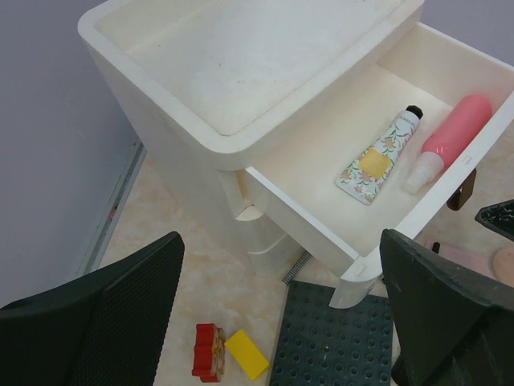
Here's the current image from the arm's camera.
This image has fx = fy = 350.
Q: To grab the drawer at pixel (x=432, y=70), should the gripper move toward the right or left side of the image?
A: Right.
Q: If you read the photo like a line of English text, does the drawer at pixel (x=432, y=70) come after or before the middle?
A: After.
